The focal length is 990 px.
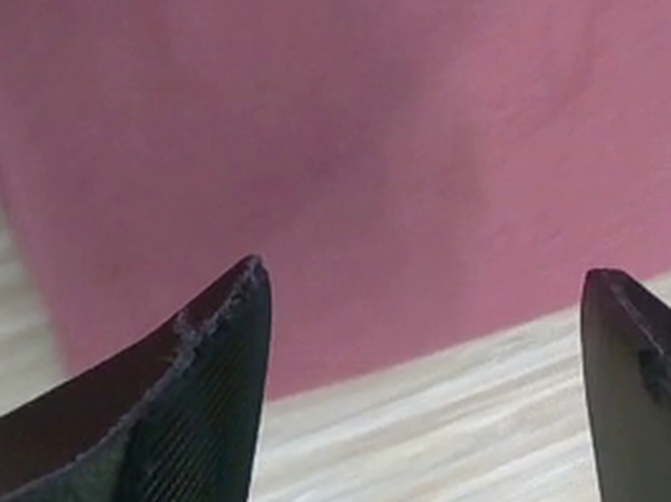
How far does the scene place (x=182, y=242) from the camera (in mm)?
201

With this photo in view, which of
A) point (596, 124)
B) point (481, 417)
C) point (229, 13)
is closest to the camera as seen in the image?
point (229, 13)

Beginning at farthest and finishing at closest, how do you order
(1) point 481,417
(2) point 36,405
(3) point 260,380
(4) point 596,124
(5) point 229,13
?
(1) point 481,417 → (4) point 596,124 → (5) point 229,13 → (3) point 260,380 → (2) point 36,405

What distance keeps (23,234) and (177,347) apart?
95 millimetres

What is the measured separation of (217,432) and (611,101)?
0.462 ft

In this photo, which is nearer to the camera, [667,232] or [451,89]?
[451,89]

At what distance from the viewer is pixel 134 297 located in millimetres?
203

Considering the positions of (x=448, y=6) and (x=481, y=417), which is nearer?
(x=448, y=6)

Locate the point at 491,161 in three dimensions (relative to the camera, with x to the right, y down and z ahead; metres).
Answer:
(0.035, -0.020, 0.216)

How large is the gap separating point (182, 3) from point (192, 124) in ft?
0.075

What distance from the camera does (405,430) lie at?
0.238m

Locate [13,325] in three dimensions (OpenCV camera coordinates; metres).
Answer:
(-0.062, 0.014, 0.204)

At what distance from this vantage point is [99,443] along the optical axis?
8.6cm

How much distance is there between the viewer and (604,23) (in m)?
0.214

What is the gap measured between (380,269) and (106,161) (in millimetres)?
62

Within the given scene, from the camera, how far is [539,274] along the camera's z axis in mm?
229

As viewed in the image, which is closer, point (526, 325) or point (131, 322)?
point (131, 322)

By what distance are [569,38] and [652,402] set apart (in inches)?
4.98

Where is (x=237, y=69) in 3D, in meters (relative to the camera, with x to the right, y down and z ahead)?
(-0.019, -0.035, 0.192)

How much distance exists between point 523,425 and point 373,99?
0.096 metres

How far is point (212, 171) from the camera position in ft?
0.646

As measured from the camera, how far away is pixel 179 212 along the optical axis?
19.8cm

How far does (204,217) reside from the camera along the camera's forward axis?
20.0 cm
